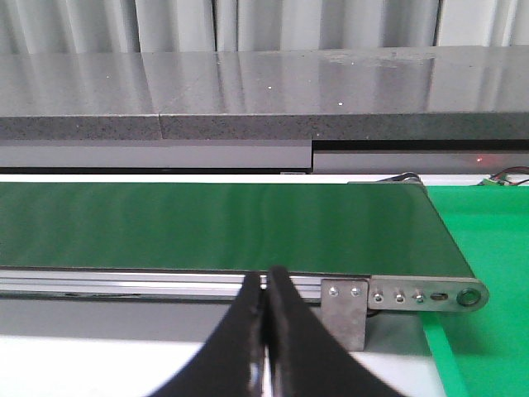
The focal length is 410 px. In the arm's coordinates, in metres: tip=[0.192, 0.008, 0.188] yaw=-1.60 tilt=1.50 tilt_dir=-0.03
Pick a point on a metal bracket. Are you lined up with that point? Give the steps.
Metal bracket: at (344, 297)
Spot straight below the gripper: below the picture
Offset right in the picture ≈ 0.055 m
Offset up in the picture ≈ 0.145 m
Picture right, in the arm's axes = (cos(yaw), sin(yaw)) = (cos(-1.60), sin(-1.60)) = (-0.029, -1.000)
Picture up, in the arm's axes = (-sin(yaw), cos(yaw)) = (1.000, -0.029)
Move = offset right × picture right + offset up × picture up = 0.055 × (-0.029, -1.000) + 0.145 × (1.000, -0.029) = (0.143, -0.059) m
New position = tip + move = (0.192, 0.008) + (0.143, -0.059) = (0.335, -0.051) m
Distance to move = √(0.143² + (-0.059)²) = 0.155 m
Lined up (within 0.02 m)? 0.155 ≥ 0.02, so no
